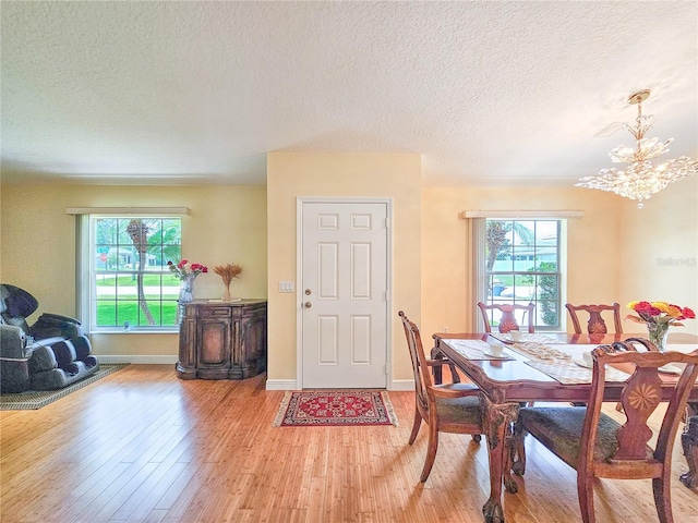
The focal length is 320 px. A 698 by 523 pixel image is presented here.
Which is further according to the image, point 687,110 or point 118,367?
point 118,367

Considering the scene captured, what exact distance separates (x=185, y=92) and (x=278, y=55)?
836mm

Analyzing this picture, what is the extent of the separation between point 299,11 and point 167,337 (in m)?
4.43

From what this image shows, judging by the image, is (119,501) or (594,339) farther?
(594,339)

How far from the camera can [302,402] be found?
3.09 meters

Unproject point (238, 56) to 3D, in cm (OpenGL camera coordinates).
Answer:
(-66, 123, -191)

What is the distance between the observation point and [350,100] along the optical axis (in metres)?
2.40

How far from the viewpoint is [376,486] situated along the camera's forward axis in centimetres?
191

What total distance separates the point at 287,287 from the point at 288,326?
423 millimetres

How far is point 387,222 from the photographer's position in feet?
11.3

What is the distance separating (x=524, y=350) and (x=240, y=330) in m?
3.01

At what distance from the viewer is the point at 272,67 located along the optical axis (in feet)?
6.59

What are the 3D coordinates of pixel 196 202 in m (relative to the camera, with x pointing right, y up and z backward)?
(-2.19, 0.85, -4.59)

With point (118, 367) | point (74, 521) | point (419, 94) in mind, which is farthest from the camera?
point (118, 367)

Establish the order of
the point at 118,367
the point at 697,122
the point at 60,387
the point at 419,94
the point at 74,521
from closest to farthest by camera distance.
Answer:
the point at 74,521
the point at 419,94
the point at 697,122
the point at 60,387
the point at 118,367

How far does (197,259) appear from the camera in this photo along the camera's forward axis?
4.59 meters

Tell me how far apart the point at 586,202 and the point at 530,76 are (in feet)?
11.3

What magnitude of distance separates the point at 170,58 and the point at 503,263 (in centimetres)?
465

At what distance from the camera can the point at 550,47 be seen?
6.00ft

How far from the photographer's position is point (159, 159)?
3.60m

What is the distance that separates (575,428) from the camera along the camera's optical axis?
1736mm

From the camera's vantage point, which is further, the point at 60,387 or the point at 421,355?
the point at 60,387

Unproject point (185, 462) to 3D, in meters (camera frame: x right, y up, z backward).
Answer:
(-1.11, -1.37, -2.17)
